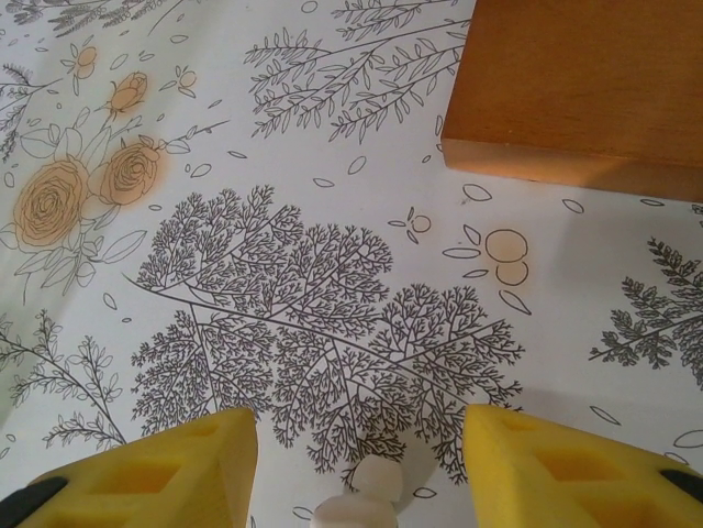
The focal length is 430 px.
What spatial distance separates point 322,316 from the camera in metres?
0.13

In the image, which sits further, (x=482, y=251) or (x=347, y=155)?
(x=347, y=155)

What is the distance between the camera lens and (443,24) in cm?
14.3

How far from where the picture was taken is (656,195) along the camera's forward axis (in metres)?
0.11

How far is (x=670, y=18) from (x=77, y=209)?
8.04 inches

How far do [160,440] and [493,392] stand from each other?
0.255ft

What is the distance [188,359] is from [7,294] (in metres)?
0.09

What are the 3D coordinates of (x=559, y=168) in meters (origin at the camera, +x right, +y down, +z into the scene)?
(0.053, -0.025, 0.110)

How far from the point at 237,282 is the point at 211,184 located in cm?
4.0

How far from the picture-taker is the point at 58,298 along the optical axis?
6.37 inches

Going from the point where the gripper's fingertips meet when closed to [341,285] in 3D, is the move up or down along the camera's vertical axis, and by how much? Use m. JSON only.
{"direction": "up", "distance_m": 0.029}

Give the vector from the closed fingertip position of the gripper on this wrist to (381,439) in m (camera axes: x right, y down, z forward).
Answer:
(0.006, 0.011, 0.021)

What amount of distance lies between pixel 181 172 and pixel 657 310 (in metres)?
0.16

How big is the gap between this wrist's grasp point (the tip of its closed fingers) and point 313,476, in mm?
35

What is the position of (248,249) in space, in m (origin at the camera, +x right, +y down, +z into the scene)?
(-0.035, -0.005, 0.142)

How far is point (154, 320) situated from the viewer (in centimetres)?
14.6

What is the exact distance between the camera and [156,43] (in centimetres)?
18.4

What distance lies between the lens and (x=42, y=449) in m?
0.15

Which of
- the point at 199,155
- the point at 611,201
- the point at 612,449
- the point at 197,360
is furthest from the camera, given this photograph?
the point at 199,155

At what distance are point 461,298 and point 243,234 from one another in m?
0.07

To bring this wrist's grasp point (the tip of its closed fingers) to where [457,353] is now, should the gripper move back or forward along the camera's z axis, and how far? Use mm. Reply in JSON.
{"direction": "forward", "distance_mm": 21}

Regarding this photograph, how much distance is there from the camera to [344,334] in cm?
12.5

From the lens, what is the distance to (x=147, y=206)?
16.1 cm

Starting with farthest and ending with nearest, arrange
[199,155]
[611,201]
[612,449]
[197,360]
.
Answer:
[199,155] > [197,360] > [611,201] > [612,449]

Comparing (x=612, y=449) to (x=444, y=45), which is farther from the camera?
(x=444, y=45)

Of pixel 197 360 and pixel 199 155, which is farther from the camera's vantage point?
pixel 199 155

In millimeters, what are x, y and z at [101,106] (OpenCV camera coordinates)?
(-110, -68, 184)
